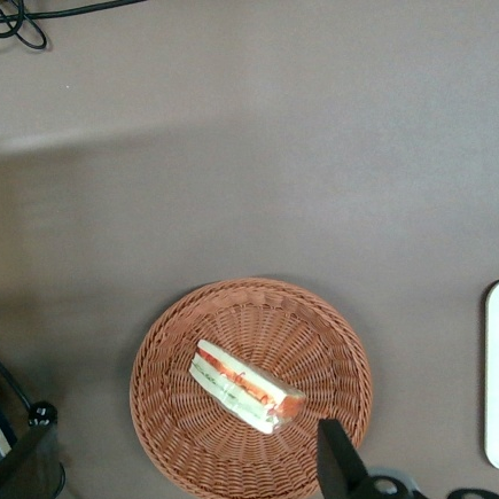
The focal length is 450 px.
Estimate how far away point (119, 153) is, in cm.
54.8
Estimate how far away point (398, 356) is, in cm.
58.0
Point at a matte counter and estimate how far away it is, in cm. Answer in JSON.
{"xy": [277, 160], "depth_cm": 54.7}
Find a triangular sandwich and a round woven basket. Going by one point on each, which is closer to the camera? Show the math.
Triangular sandwich: at (246, 384), depth ~ 51.9 cm
Round woven basket: at (177, 427), depth ~ 58.3 cm
Depths: 51.9 < 58.3
Closer: triangular sandwich
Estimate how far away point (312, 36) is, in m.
0.526
